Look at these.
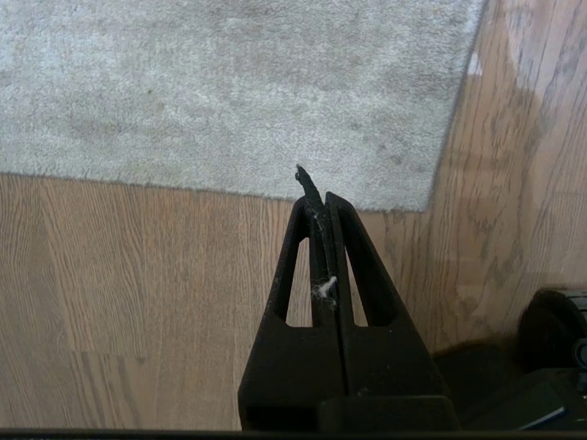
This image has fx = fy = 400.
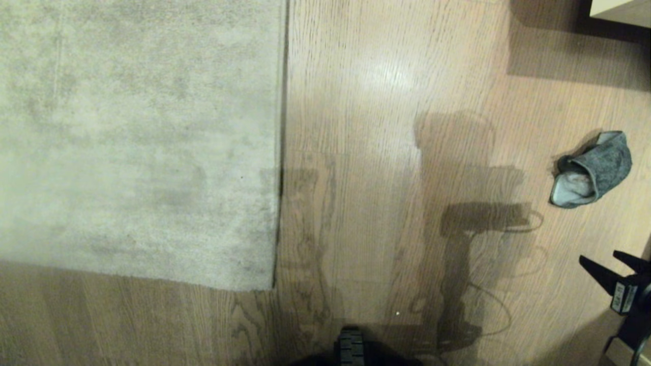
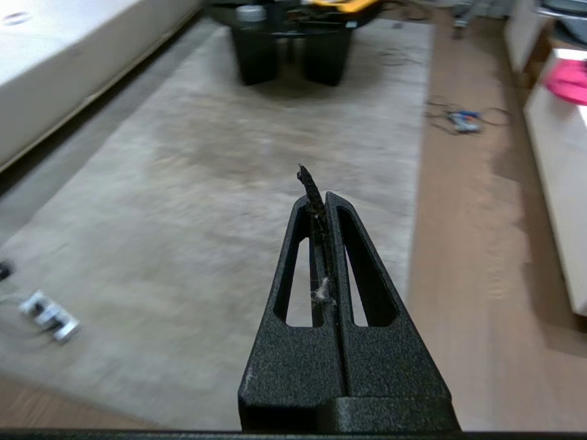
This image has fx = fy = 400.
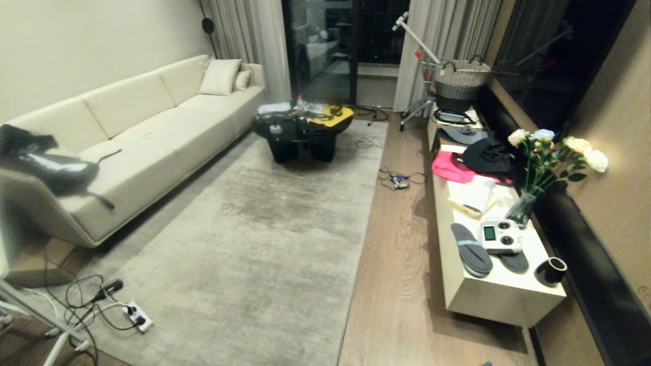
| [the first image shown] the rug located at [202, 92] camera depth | 17.3in |
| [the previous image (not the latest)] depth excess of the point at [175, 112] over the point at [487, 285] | 26.0in |
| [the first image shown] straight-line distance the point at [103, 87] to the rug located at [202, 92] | 4.3in |
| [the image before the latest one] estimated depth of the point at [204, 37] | 103.5in |
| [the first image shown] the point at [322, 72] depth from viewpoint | 16.9in |
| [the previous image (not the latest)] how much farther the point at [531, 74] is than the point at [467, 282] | 24.3in |
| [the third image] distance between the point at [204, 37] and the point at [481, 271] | 87.9in |
